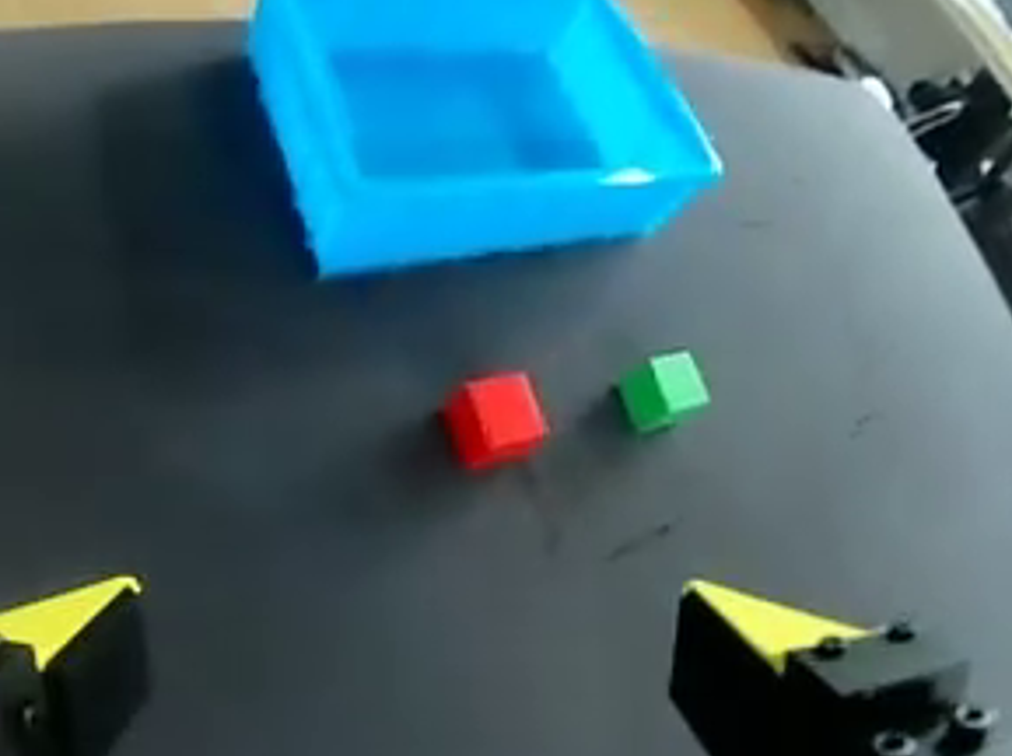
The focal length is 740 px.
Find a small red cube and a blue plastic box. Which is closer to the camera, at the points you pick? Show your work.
Small red cube: pixel (495, 421), depth ≈ 30.5 cm
Blue plastic box: pixel (463, 106), depth ≈ 43.0 cm
Compare the depths: 30.5 < 43.0
Answer: small red cube
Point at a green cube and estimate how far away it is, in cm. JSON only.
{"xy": [667, 386], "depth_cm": 34.5}
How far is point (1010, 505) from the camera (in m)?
0.461
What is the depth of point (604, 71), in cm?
44.1
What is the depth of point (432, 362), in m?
0.340
